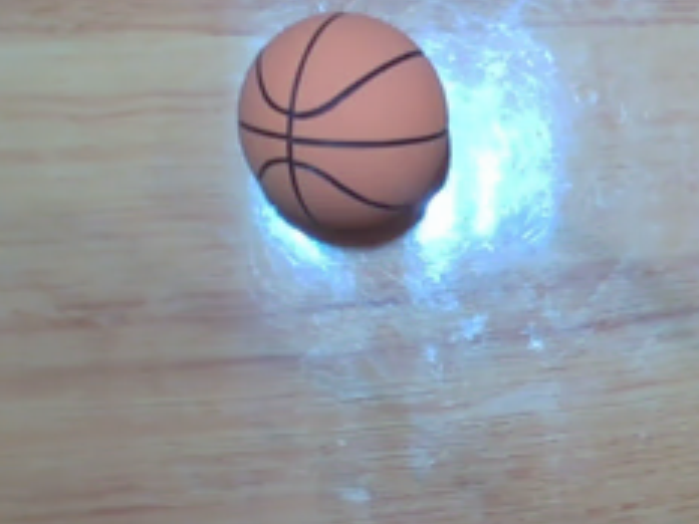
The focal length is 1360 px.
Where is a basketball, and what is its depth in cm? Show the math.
Location: (344, 100)
Edges: (343, 13), (343, 233)
Apparent size = 233 - 13 = 220 px
Actual size ≈ 6.0 cm
Depth = focal length * actual size / apparent size = 1360 * 6.0 / 220 = 37.1 cm
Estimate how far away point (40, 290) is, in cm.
42.5
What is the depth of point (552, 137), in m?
0.423
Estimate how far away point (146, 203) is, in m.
0.424
